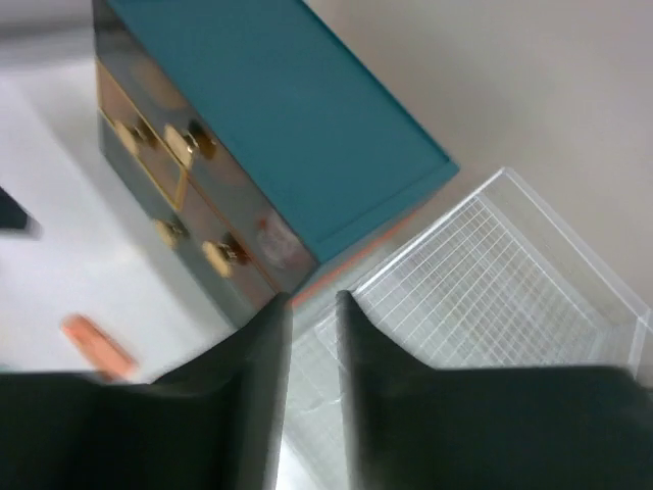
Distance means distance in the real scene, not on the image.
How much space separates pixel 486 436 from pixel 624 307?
0.511 metres

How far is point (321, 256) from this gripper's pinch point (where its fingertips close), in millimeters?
157

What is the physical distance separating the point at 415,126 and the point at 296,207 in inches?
7.98

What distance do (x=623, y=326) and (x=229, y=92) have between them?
18.84 inches

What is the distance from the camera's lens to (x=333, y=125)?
0.392 m

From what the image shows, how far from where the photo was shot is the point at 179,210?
1.444 ft

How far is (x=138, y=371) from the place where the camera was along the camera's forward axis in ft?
1.399

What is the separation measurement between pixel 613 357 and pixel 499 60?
351 mm

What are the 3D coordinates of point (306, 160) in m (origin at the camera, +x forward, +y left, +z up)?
(0.354, 0.019, 0.076)

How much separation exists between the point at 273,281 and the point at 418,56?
329 millimetres

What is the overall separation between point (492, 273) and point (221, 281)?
343mm

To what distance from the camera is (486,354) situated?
57.3cm

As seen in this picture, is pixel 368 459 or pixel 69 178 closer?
pixel 368 459

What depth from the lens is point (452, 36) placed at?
1.469ft

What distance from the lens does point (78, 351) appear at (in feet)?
1.353

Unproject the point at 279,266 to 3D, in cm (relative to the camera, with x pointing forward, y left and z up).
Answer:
(34.9, 4.3, -1.6)

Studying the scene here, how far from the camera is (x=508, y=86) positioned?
432 millimetres

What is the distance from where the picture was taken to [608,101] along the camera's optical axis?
0.377 meters

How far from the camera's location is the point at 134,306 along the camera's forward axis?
18.01 inches

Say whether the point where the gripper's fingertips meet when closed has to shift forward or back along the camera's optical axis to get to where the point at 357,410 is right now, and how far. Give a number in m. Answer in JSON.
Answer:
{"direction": "back", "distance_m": 0.069}

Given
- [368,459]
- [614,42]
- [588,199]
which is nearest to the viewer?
[368,459]

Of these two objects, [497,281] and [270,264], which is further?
[497,281]

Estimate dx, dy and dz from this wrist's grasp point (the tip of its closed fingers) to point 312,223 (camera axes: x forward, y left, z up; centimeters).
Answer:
(17.2, 0.7, 3.9)

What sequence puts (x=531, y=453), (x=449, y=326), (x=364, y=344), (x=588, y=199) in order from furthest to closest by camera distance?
1. (x=449, y=326)
2. (x=588, y=199)
3. (x=364, y=344)
4. (x=531, y=453)

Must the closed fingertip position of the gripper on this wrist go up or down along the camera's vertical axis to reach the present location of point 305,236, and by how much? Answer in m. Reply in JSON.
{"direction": "up", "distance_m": 0.028}

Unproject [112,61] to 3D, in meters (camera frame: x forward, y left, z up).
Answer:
(0.392, 0.212, 0.183)
